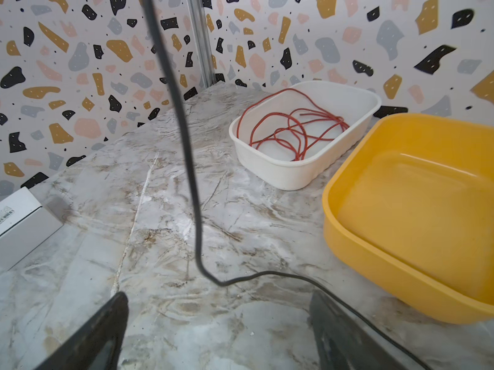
If the camera had to dodge the white box at 9,230, which way should it dodge, left or right?
Right.
Going by the picture, should the white box at 9,230 be shifted left or right to make it more off-centre?
Left.
If you guide a person sharing the camera's view toward the white tub at 352,103 by clock directions, with 12 straight ahead, is it closer to 3 o'clock or 9 o'clock?
3 o'clock.
